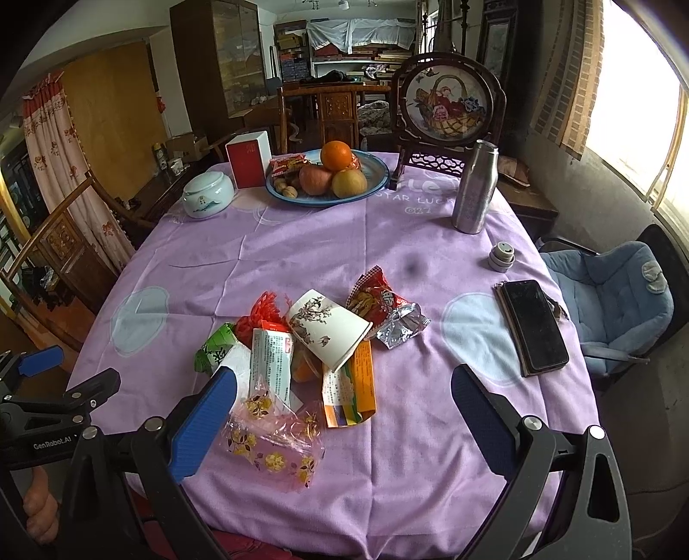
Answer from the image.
The estimated depth of the steel bottle near column 474, row 190 from the camera is 42.3 centimeters.
The picture puts the phone near column 534, row 325 at a depth of 32.0 centimeters.
Point column 428, row 329 sits 34.9 centimeters from the camera.
The depth of the purple tablecloth near column 302, row 246 is 46.4 centimeters.
The green drink carton near column 213, row 347 is at a depth of 27.3 centimeters.
Between the white packet near column 271, row 362 and the purple tablecloth near column 302, row 246, the distance is 25.6 centimeters.
The tipped paper cup near column 330, row 330 has a depth from the camera of 27.4 centimeters.
The red snack wrapper near column 375, row 297 lies at roughly 35.2 centimeters from the camera.
